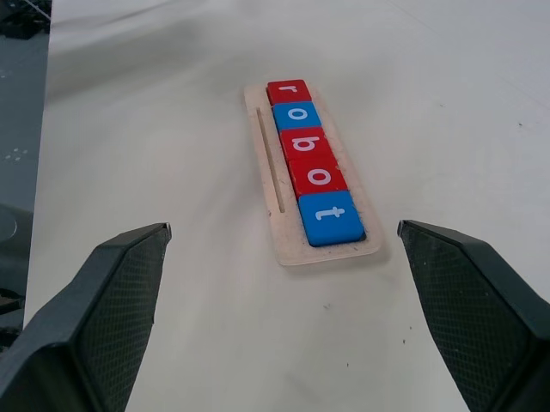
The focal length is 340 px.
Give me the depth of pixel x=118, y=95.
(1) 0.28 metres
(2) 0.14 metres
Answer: (1)
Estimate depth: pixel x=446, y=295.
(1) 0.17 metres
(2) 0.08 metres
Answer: (2)
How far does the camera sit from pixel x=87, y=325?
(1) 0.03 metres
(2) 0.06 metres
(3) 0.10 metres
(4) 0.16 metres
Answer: (2)
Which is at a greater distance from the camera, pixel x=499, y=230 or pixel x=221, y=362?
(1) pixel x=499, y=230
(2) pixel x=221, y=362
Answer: (1)
